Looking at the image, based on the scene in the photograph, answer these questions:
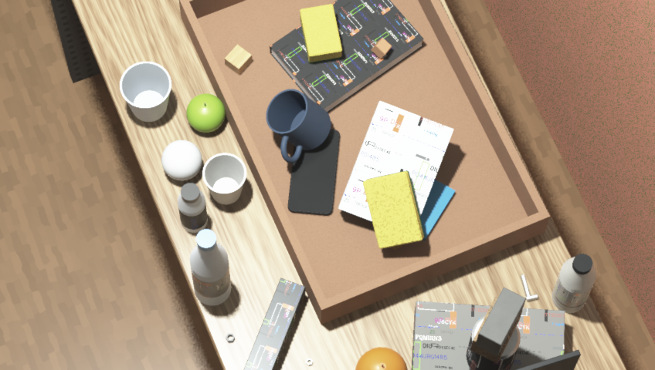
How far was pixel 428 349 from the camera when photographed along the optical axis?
3012 mm

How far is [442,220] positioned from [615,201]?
0.728 metres

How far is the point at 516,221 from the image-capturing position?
3076mm

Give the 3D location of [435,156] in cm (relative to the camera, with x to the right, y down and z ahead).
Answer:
(17.4, -4.6, 310.6)

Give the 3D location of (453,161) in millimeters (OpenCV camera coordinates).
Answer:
(209, -39, 3192)

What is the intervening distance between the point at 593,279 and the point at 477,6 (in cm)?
127.6

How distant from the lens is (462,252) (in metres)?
3.056

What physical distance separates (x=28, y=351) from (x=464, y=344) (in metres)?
1.164

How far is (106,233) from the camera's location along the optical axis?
3941 millimetres

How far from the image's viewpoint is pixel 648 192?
355.9 cm

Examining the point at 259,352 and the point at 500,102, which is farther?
the point at 500,102

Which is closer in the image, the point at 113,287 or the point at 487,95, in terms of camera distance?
the point at 487,95

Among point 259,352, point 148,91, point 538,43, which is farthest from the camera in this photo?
point 538,43

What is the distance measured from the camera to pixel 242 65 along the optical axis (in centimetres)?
323.0

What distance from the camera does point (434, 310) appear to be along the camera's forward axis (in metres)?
3.037

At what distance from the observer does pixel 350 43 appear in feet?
10.627

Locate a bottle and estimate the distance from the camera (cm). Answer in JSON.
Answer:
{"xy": [192, 208], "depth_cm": 305.1}

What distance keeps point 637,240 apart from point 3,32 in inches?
55.85

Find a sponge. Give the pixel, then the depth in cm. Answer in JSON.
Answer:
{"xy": [320, 34], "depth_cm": 320.0}
